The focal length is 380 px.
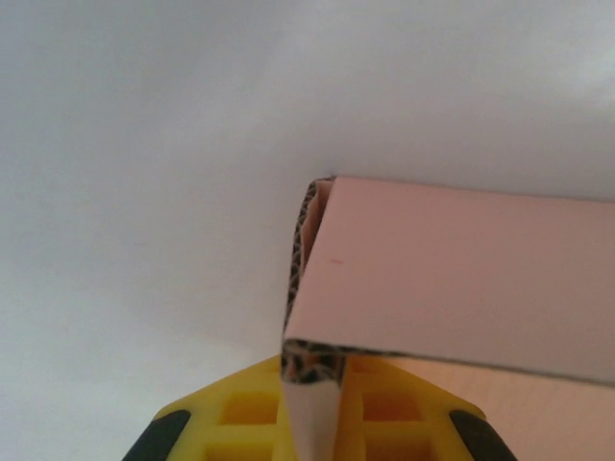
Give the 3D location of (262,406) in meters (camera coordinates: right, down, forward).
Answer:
(-0.008, 0.034, 0.072)

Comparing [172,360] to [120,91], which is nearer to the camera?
[120,91]

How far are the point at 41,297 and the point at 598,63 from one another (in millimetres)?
141

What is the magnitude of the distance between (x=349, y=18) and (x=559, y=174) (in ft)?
0.14

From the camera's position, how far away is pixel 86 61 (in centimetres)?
6.8

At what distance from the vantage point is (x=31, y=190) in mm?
89

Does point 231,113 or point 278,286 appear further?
point 278,286

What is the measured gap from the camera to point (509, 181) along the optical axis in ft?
0.21

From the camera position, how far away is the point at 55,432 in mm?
169

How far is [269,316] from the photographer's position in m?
0.10

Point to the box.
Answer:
(460,278)

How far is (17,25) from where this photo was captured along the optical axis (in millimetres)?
67

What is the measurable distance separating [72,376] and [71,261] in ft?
0.20

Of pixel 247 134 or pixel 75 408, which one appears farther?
pixel 75 408

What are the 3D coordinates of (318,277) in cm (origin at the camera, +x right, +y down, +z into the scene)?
(0.2, 0.7, 6.1)

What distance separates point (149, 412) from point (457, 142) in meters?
0.14

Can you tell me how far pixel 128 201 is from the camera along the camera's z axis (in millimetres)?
84

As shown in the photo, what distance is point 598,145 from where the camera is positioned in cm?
5.8
